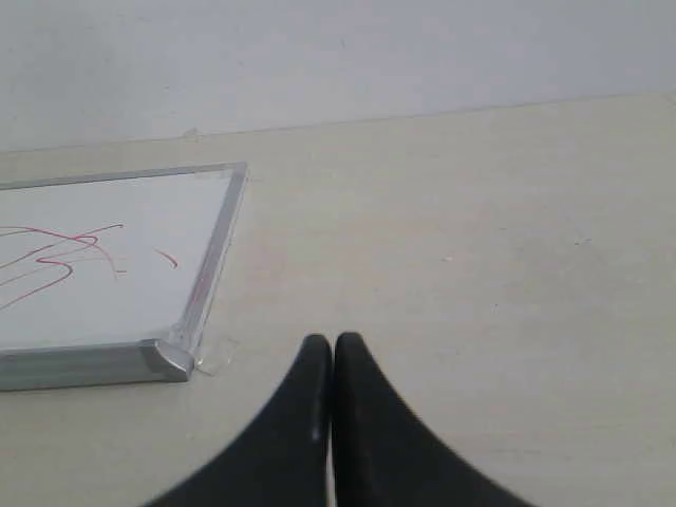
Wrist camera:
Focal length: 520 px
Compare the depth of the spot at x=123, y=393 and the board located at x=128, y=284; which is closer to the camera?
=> the spot at x=123, y=393
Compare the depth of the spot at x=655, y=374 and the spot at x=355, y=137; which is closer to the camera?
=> the spot at x=655, y=374
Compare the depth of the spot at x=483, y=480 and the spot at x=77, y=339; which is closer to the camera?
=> the spot at x=483, y=480
